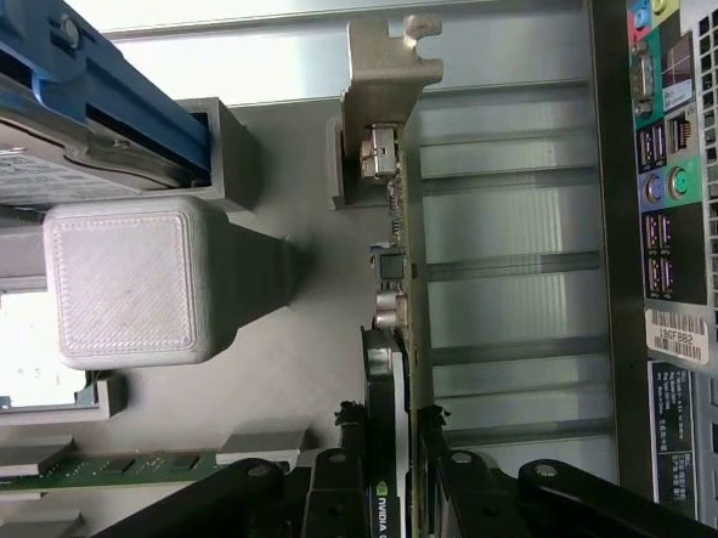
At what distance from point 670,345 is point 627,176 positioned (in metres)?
0.073

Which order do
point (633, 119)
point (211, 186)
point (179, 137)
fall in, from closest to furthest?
point (179, 137) < point (211, 186) < point (633, 119)

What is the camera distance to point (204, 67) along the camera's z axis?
227 mm

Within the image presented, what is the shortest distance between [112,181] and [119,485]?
12.5 centimetres

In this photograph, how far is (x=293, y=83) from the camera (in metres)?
0.225

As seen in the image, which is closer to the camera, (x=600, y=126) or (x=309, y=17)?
(x=600, y=126)

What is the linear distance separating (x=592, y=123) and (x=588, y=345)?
0.103 m

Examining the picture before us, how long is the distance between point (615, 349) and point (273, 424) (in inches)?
6.20

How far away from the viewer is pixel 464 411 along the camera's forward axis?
0.739 ft

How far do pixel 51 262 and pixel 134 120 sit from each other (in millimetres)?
59

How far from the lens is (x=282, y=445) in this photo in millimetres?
205

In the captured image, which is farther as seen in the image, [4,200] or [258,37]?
[258,37]

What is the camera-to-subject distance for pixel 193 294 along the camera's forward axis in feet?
0.261

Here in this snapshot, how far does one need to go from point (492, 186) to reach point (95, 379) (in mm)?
200

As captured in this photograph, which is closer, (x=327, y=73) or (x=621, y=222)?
(x=621, y=222)

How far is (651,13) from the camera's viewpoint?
0.187m

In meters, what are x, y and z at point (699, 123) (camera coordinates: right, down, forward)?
(0.119, -0.051, 0.165)

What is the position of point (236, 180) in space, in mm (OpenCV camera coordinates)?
(-50, -36, 195)

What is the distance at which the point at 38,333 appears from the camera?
0.675 feet

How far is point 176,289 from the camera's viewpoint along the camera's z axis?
79mm

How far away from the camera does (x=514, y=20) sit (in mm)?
221

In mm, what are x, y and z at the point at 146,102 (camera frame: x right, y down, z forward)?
(-58, -46, 132)

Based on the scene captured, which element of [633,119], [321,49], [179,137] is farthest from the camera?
[321,49]
